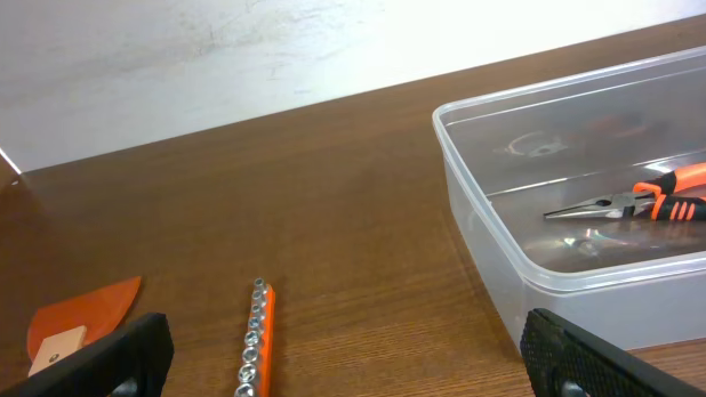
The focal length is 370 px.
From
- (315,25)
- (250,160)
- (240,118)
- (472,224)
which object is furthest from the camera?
(240,118)

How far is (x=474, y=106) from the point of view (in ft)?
0.964

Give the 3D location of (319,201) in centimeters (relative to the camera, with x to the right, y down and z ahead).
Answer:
(-3.7, 0.3, 40.6)

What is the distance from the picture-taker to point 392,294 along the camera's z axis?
0.959 ft

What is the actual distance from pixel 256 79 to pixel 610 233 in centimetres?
51.9

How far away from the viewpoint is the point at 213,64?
0.579m

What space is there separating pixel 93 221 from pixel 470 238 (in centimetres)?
46.2

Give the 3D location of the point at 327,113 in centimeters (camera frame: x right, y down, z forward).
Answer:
(-4.0, -13.3, 58.2)

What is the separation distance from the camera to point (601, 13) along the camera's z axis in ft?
1.856

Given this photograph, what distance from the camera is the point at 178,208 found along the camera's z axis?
45.4 cm

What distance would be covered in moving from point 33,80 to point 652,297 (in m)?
0.784

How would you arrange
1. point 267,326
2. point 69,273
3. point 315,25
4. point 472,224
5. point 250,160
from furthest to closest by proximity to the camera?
point 315,25 → point 250,160 → point 69,273 → point 267,326 → point 472,224

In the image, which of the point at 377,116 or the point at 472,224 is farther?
the point at 377,116

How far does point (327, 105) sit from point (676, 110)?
438 millimetres

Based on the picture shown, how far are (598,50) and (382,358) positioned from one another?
1.867 feet

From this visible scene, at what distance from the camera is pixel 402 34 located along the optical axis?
1.870 feet

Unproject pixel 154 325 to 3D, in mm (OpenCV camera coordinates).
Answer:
(-48, 31, 88)

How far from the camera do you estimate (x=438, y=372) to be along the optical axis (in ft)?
0.783

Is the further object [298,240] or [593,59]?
[593,59]

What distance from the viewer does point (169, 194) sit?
1.588ft

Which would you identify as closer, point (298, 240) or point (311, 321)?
point (311, 321)

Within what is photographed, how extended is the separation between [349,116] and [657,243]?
39.6 centimetres

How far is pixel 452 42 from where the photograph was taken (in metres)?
0.580
